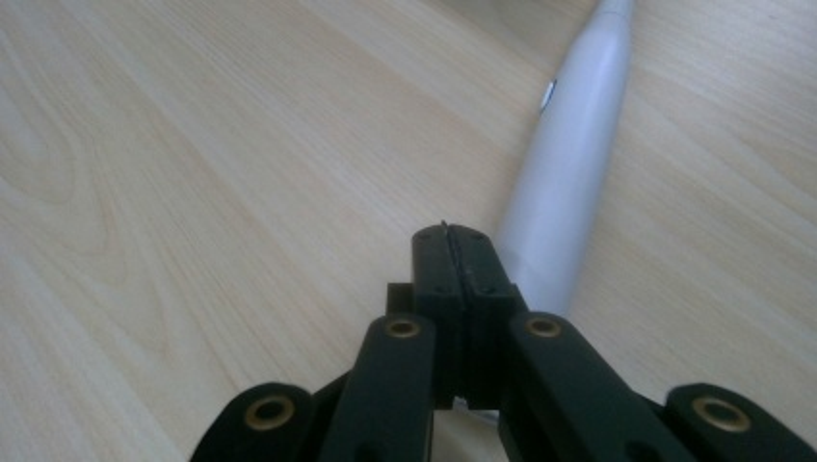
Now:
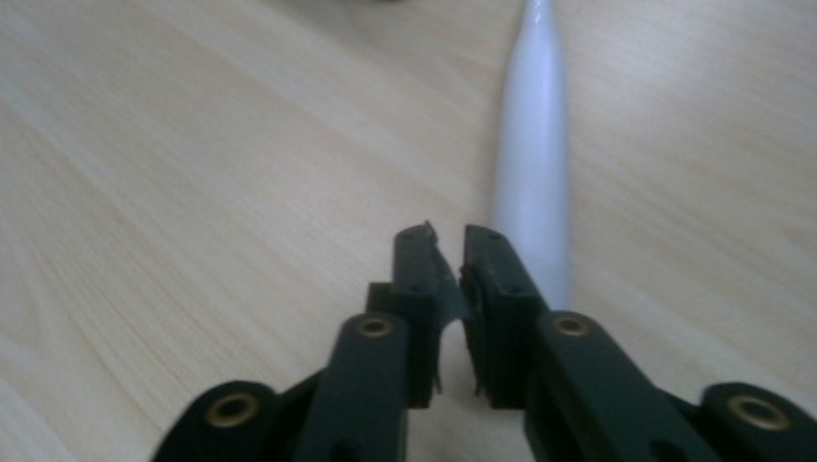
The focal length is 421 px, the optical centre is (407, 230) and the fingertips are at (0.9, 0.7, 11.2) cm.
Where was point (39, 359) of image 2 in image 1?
[161, 361]
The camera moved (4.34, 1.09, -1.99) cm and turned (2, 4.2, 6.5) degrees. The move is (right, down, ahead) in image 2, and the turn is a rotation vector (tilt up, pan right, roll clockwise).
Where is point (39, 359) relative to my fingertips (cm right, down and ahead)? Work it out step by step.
Same point in image 1: (161, 361)
Lens distortion: small
Corrected for the turn = (161, 361) rotated by (-2, -4.2, -6.5) degrees = (133, 414)
Shift in x = 133 - 39 = 94 px
Pixels from centre = 133 - 407 = -274 px
Depth = (focal length * move right - pixels from centre * move ahead) / shift = (421 * 4.34 - (-274) * (-1.99)) / 94 = (1827.14 - 545.26) / 94 = 1281.88 / 94 = 13.6 cm
Right of the camera = (x - centre x) * depth / focal length = (39 - 407) * 13.6 / 421 = -11.9 cm
Down from the camera = (y - centre y) * depth / focal length = (359 - 230) * 13.6 / 421 = 4.2 cm
From the fingertips = (right, down, depth) - fingertips = (-11.9, 4.2, 13.6) - (0.9, 0.7, 11.2) = (-12.8, 3.5, 2.4) cm
Between the fingers? no
